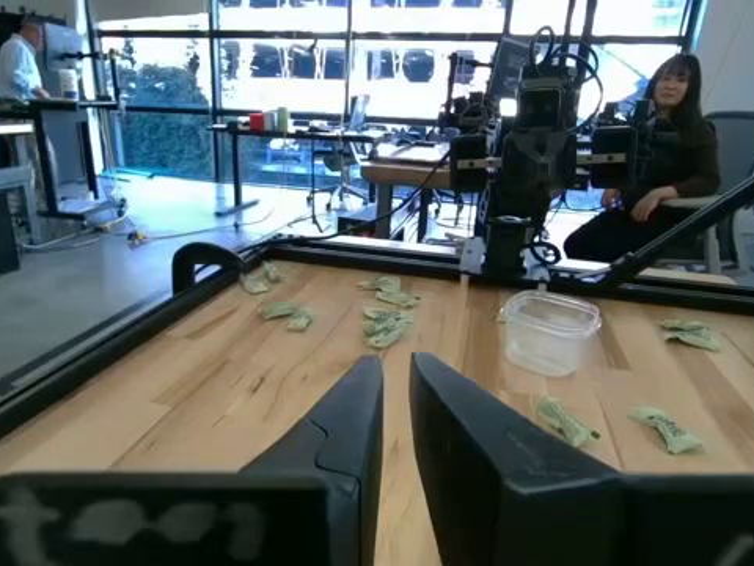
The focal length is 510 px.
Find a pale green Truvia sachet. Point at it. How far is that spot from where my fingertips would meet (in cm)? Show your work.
Where the fingertips would meet: pixel (401, 377), depth ≈ 11.0 cm
Pale green Truvia sachet: pixel (649, 415), depth ≈ 43.0 cm
Forward = object depth - fingertip depth = 43.0 - 11.0 = 32.0 cm
Right of the fingertips ≈ 24.1 cm
Down from the fingertips ≈ 8.9 cm
Total distance = √(forward² + right² + down²) = √(32.0² + 24.1² + 8.9²) = 41.0 cm
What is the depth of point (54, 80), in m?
3.794
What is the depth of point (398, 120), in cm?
398.3
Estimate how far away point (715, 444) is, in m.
0.404
